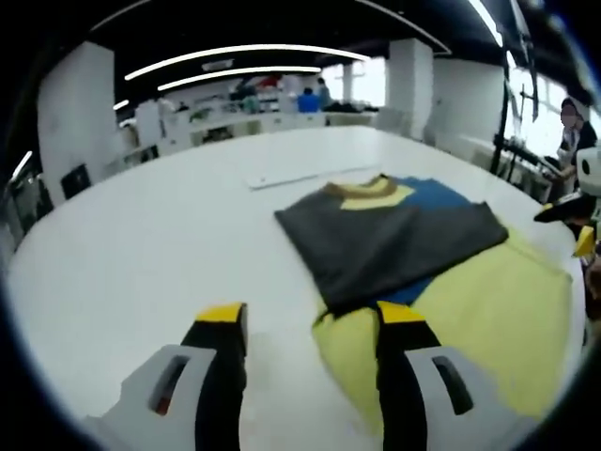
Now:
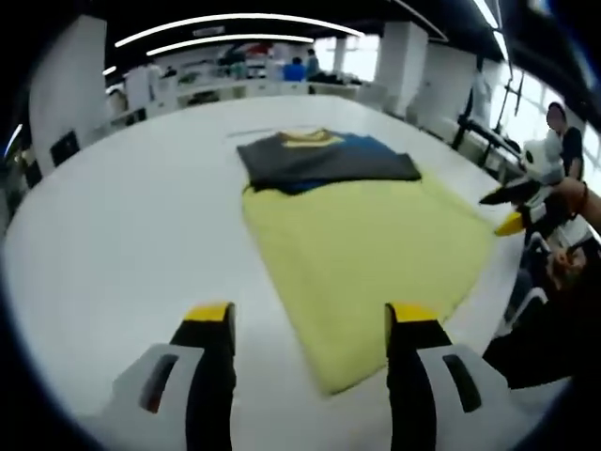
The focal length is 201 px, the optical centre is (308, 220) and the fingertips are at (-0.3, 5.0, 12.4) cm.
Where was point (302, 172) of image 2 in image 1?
[397, 266]
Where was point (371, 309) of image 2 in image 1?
out of view
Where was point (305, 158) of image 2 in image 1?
[390, 234]
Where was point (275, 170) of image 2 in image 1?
[360, 269]
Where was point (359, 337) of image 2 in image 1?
out of view
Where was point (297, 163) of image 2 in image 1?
[382, 246]
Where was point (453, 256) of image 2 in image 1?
out of view
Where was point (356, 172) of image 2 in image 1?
[454, 250]
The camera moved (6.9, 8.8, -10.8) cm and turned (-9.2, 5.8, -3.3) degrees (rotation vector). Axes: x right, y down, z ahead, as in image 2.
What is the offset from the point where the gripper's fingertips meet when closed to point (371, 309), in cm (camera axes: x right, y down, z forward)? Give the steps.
Same point in image 1: out of view, so can't triangulate
Depth by eye ≈ 14.8 cm
Right of the camera ≈ 5.2 cm
Down from the camera ≈ 7.3 cm
From the fingertips = (right, down, depth) − fingertips = (5.2, 7.3, 14.8) − (-0.3, 5.0, 12.4) = (5.5, 2.3, 2.4) cm
Between the fingers? no
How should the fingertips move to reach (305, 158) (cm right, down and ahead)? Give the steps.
Same point in image 1: (390, 234)
Lens distortion: small
With the camera's turn undone = (390, 234) rotated by (9.2, -5.8, 3.3) degrees = (367, 206)
Shift in x = 367 − 305 = 62 px
Pixels from centre = 367 − 308 = 59 px
Depth = (focal length × move right − pixels from centre × move ahead) / shift = (201 × 6.9 − 59 × (-10.8)) / 62 = (1386.9 − (-637.2)) / 62 = 2024.1 / 62 = 32.6 cm
Right of the camera ≈ -0.4 cm
Down from the camera ≈ -10.5 cm
From the fingertips = (right, down, depth) − fingertips = (-0.4, -10.5, 32.6) − (-0.3, 5.0, 12.4) = (-0.1, -15.5, 20.2) cm
Between the fingers? no
